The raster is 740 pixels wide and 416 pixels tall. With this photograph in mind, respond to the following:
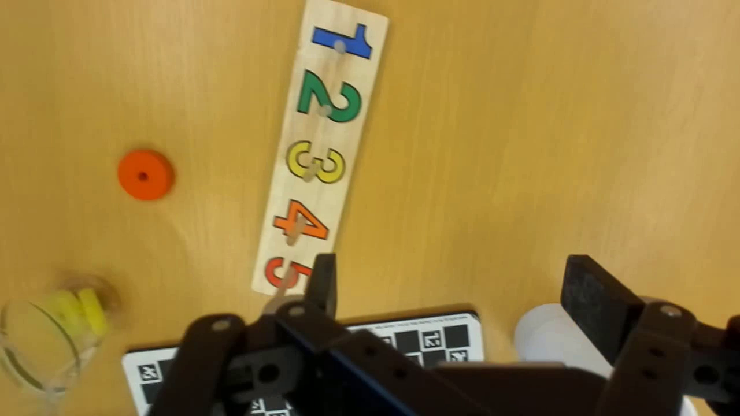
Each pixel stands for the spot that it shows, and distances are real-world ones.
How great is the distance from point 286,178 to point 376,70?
0.319 ft

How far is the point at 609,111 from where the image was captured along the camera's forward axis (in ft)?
0.986

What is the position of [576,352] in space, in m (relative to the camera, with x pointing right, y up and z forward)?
(0.131, -0.092, 0.273)

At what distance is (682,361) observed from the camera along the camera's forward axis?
89 millimetres

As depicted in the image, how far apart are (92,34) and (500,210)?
0.310 meters

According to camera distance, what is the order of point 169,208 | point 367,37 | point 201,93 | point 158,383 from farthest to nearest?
1. point 158,383
2. point 169,208
3. point 201,93
4. point 367,37

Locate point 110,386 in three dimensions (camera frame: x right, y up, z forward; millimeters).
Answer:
(-228, -154, 370)

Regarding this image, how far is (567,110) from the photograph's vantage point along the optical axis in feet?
0.985

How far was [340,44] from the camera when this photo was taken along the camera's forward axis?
27.5 cm

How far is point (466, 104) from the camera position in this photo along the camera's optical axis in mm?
299

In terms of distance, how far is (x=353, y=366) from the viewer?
0.283 ft

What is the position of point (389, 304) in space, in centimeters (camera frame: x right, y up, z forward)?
(1.5, -7.6, 34.5)

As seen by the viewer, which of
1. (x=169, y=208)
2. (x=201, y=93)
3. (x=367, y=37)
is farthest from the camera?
(x=169, y=208)

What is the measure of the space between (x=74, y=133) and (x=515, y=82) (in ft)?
1.033

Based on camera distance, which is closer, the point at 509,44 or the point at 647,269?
the point at 509,44

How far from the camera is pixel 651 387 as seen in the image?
0.263ft

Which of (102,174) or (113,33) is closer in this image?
(113,33)

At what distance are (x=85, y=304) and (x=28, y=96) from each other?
0.152m

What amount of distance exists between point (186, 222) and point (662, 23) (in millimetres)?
365

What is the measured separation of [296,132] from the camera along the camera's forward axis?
0.293m

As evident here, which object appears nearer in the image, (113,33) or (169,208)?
(113,33)

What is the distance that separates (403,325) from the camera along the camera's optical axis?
0.342 meters

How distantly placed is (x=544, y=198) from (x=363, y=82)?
0.524 ft
